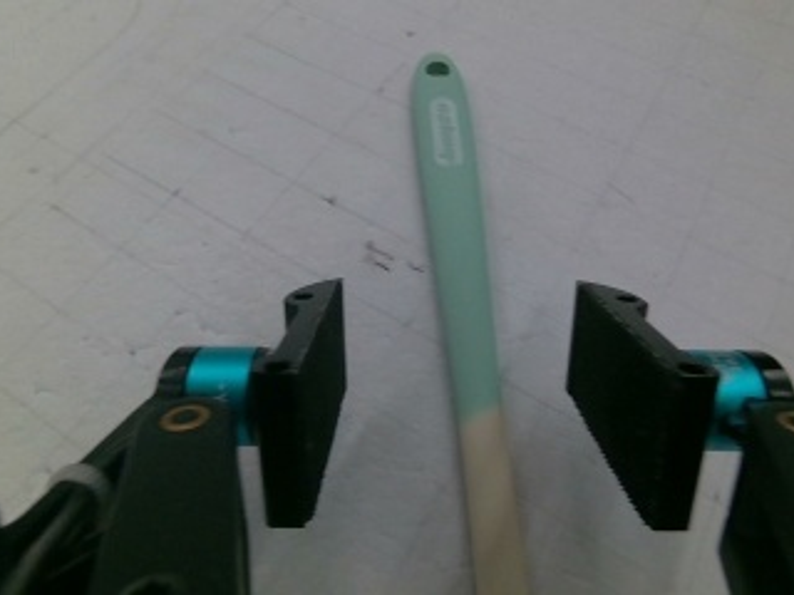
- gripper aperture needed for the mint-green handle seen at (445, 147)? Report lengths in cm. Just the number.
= 1.3
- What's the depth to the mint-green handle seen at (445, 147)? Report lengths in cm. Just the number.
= 14.2
